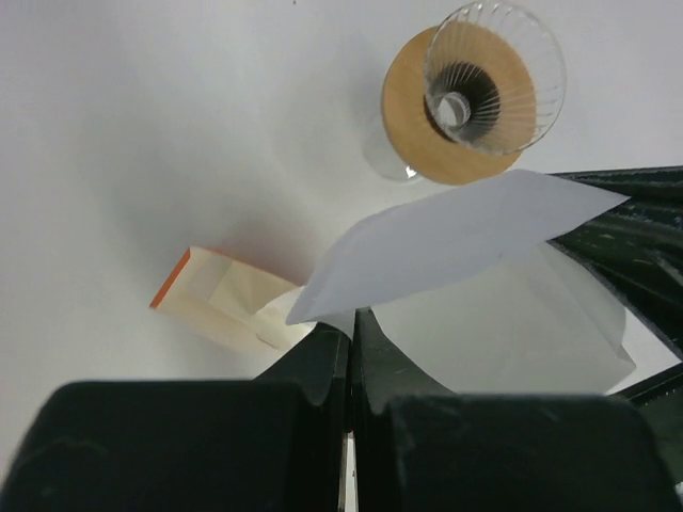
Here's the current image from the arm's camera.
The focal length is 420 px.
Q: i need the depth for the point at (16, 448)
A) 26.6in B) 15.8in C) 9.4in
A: B
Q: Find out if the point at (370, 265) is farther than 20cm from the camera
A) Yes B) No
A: B
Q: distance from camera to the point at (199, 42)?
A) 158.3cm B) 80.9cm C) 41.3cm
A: C
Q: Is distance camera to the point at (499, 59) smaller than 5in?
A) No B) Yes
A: A
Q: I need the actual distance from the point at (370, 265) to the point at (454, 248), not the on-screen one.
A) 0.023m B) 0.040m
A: A
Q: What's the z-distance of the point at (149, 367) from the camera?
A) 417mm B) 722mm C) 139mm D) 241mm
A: A
